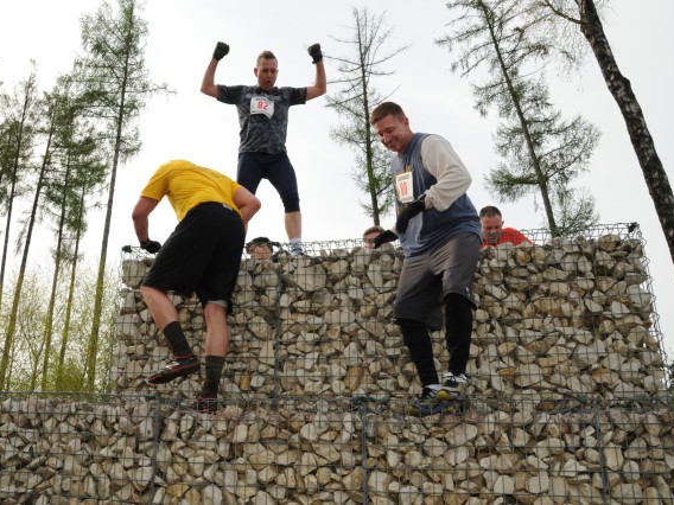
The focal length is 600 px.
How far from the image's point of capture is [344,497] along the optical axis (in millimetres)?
2883

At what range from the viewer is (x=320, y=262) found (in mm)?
4201

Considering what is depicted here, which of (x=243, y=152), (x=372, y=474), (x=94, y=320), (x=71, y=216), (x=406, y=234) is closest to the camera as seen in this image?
(x=372, y=474)

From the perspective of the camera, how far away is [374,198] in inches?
419

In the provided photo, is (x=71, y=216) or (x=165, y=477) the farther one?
(x=71, y=216)

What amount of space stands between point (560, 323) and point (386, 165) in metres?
7.30

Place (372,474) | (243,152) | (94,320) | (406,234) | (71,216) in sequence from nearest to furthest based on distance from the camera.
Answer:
(372,474) < (406,234) < (243,152) < (94,320) < (71,216)

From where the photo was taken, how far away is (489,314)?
388 centimetres

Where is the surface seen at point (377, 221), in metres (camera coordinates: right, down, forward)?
(0.73, -0.56, 10.64)

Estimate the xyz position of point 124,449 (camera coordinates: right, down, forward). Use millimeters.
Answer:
(-1121, 1040, 3153)

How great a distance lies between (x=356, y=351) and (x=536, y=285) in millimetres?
1268

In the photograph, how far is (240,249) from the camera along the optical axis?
3547 mm

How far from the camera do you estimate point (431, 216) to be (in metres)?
3.34

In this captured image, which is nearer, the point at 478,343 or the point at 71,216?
the point at 478,343

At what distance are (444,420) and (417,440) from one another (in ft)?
0.55

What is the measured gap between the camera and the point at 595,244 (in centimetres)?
395

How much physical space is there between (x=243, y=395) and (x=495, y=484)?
178 centimetres

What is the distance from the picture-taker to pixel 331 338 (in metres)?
3.97

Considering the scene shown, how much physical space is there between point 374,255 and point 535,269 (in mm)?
1085

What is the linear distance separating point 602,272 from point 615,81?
244 centimetres

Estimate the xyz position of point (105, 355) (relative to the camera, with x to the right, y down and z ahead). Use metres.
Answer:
(-4.11, 1.82, 10.61)

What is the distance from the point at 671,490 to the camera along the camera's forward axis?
8.82 ft

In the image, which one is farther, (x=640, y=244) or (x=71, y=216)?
(x=71, y=216)
